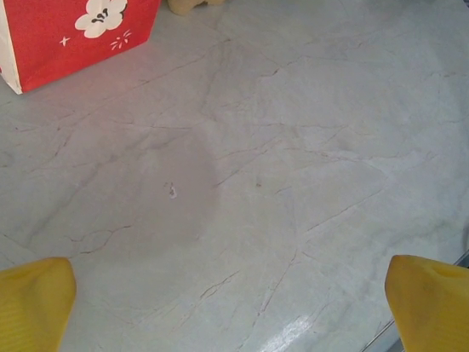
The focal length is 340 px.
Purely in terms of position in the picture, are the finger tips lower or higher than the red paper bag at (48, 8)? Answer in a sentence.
The finger tips are lower in the picture.
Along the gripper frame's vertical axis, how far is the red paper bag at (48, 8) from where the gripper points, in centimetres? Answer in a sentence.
In gripper coordinates, the vertical correction needed to align with the red paper bag at (48, 8) is 6.2 cm up.
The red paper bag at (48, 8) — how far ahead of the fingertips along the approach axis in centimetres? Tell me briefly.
About 12.6 cm along the axis.
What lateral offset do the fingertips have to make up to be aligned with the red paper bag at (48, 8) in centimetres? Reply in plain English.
For the red paper bag at (48, 8): 9.6 cm to the left.
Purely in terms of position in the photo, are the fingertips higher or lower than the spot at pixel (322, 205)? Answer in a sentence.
The fingertips are lower in the photo.
